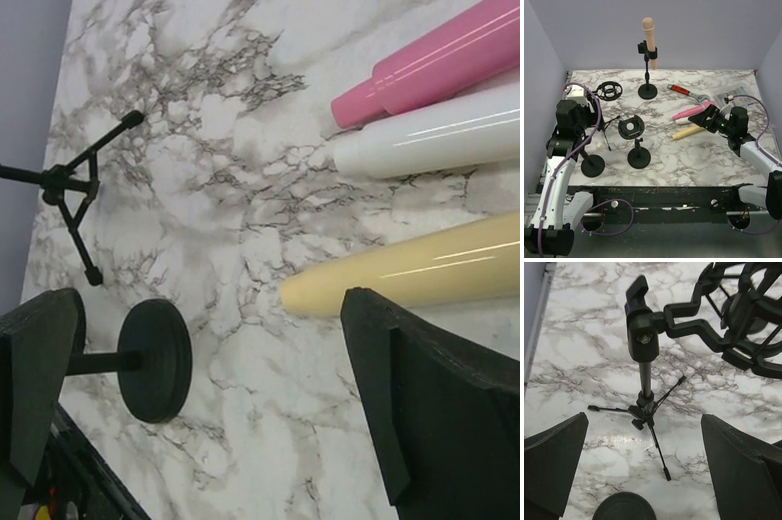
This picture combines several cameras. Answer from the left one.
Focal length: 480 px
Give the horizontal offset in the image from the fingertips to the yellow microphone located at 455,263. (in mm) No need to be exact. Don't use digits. right by one hundred five millimetres
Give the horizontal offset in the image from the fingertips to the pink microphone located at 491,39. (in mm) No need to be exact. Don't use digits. right by one hundred twenty-three millimetres
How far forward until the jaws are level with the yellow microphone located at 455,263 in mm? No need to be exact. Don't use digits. forty-one millimetres
